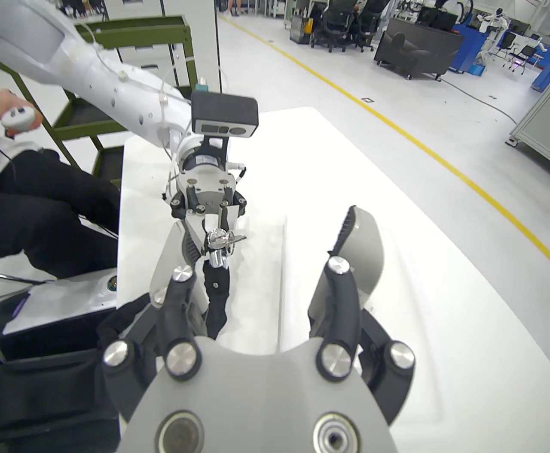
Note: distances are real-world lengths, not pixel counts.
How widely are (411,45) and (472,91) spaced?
3.800 feet

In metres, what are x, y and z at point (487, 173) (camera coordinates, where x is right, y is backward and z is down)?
(1.872, -1.583, -0.384)

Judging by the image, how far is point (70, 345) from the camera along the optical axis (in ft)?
1.745

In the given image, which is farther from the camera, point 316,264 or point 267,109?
point 267,109

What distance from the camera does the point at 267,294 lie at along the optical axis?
0.322 meters

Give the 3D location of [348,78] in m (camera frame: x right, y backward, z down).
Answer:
(1.120, -2.740, -1.943)

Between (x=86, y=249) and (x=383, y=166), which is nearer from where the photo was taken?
(x=86, y=249)

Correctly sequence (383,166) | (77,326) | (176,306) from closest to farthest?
(176,306) < (77,326) < (383,166)

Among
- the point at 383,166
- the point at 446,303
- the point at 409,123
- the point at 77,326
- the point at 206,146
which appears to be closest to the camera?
the point at 206,146

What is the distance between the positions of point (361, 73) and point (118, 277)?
12.534ft

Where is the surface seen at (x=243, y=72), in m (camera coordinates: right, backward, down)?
(-0.323, -2.684, -1.959)

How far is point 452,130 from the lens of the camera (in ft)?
6.527

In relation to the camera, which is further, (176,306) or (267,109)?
(267,109)

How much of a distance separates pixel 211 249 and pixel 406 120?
2609 mm

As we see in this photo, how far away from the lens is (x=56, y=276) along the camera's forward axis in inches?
20.04

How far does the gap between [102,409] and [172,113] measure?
668mm

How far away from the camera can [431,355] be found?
0.781 feet

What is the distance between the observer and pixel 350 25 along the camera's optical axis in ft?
11.485

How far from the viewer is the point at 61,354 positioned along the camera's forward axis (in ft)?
1.668

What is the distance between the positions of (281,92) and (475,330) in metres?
2.627

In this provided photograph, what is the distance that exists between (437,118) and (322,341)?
119.00 inches

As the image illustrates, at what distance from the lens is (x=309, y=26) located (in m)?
3.690

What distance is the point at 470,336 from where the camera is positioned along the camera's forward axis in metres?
0.281
